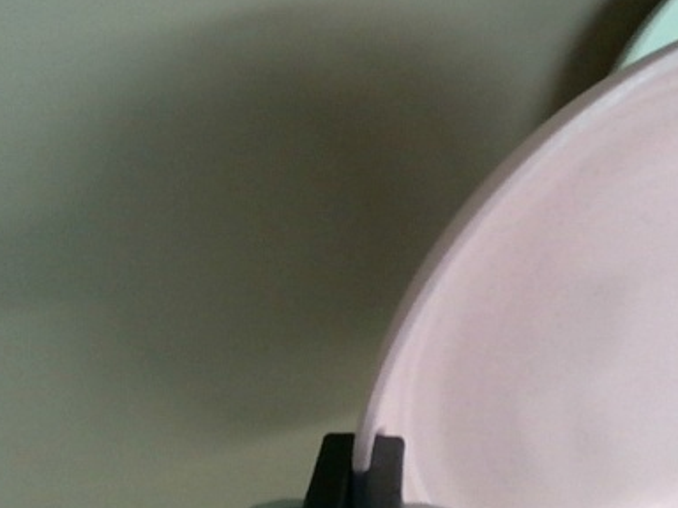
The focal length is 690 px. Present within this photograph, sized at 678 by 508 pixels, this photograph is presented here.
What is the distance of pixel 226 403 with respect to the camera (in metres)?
0.35

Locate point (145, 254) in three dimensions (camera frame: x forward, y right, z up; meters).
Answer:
(0.299, -0.081, 0.000)

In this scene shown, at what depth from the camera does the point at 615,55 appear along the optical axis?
29.8cm

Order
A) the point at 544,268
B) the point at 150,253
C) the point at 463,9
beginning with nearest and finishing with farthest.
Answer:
the point at 544,268, the point at 463,9, the point at 150,253

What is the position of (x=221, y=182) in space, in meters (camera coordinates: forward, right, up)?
(0.290, -0.048, 0.030)

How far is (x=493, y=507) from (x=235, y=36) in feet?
0.62

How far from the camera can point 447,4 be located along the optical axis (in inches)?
10.73

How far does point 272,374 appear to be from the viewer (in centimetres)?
34.3

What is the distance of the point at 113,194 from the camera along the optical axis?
0.928ft

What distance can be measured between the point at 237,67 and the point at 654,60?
176 millimetres

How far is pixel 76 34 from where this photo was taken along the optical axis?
25.2 centimetres

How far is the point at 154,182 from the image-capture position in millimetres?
284

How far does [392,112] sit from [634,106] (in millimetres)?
160

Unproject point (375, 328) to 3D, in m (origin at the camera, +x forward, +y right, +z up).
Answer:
(0.343, 0.019, -0.037)

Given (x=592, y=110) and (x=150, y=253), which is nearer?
(x=592, y=110)

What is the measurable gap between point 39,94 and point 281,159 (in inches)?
3.65

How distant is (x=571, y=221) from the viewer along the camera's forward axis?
0.507 ft

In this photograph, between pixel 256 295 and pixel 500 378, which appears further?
pixel 256 295

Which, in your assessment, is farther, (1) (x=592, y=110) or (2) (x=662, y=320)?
(2) (x=662, y=320)

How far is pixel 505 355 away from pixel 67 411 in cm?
23.4

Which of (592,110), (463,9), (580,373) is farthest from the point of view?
(463,9)

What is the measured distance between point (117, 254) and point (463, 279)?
0.19m

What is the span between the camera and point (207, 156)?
28.3 centimetres
